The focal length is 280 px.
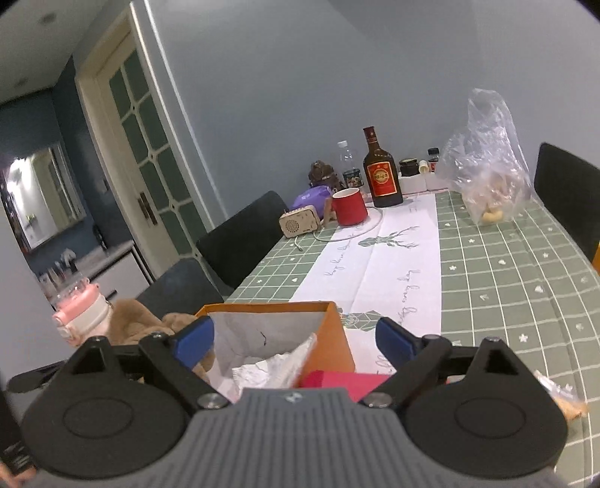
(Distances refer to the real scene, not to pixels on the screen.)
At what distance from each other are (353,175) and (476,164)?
442mm

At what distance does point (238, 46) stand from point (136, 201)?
4.097 ft

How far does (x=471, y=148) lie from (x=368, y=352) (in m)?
0.587

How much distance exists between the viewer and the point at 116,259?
159.8 cm

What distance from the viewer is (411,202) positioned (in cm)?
77.7

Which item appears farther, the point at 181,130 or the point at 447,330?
the point at 181,130

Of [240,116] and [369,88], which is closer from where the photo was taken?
[369,88]

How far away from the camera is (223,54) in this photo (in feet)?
2.960

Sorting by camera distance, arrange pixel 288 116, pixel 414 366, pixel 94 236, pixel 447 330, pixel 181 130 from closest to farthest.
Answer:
pixel 414 366 → pixel 447 330 → pixel 288 116 → pixel 181 130 → pixel 94 236

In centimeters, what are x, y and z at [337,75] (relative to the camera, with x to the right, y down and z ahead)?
(14.6, -60.5, 81.4)

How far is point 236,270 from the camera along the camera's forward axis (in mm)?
756

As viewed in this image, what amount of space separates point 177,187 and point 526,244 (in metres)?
1.613

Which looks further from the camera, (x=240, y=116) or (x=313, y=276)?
(x=240, y=116)

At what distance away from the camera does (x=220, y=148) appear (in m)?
1.138

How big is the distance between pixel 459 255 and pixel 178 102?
4.133ft

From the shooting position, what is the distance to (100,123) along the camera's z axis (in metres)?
1.385

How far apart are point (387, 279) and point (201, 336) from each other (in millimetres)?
436

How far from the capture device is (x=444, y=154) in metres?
0.579

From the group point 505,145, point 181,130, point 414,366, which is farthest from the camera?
point 181,130

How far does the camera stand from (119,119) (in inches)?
56.04

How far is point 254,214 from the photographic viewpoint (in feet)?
2.945

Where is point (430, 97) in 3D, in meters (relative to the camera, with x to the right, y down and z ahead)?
(0.442, -0.506, 0.737)

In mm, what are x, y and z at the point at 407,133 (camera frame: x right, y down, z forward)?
(378, -399, 832)
